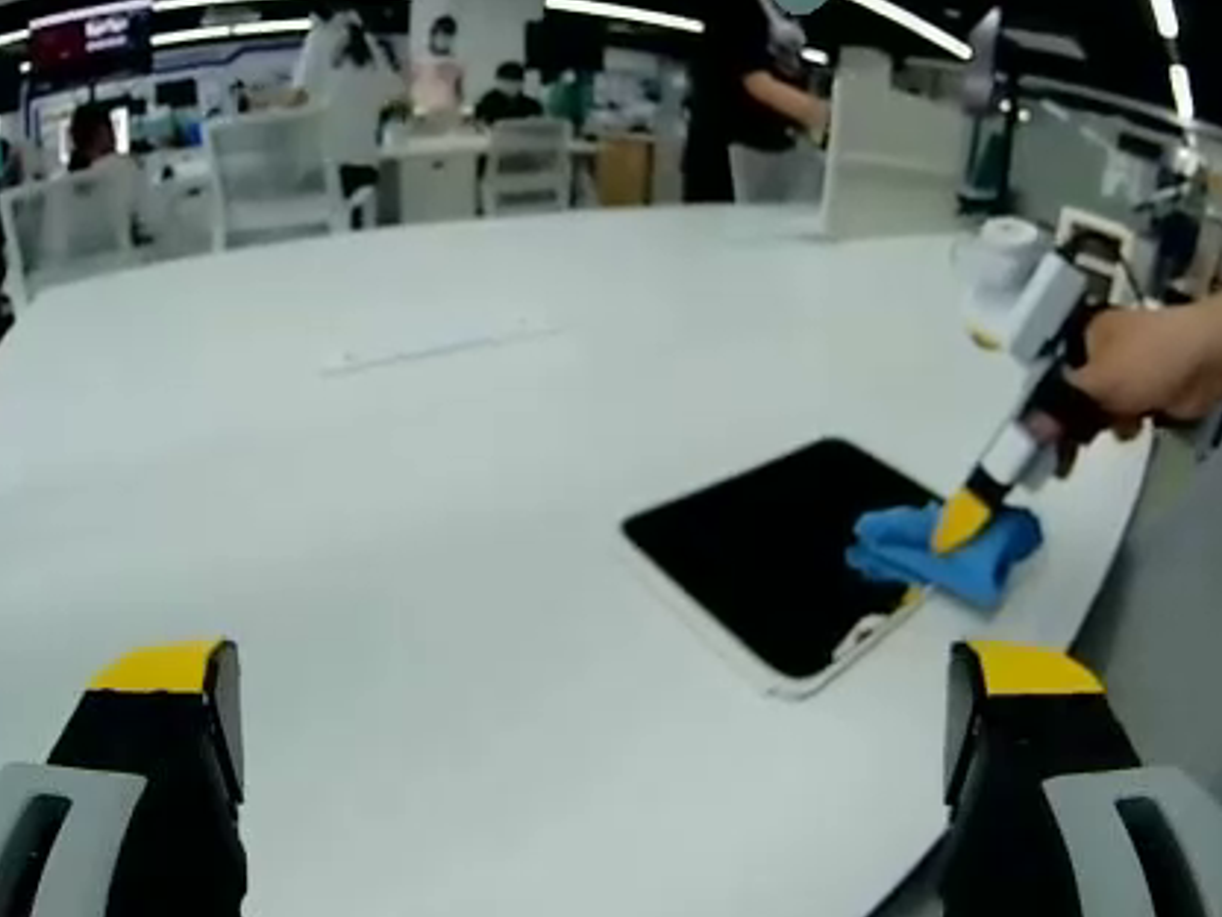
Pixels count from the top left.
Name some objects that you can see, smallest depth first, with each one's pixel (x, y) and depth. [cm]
- black tablet: [762, 551], 36.4 cm
- gray chair: [66, 227], 146.3 cm
- gray chair: [797, 174], 173.2 cm
- gray chair: [271, 171], 178.6 cm
- white desk: [445, 142], 306.8 cm
- gray chair: [530, 166], 326.0 cm

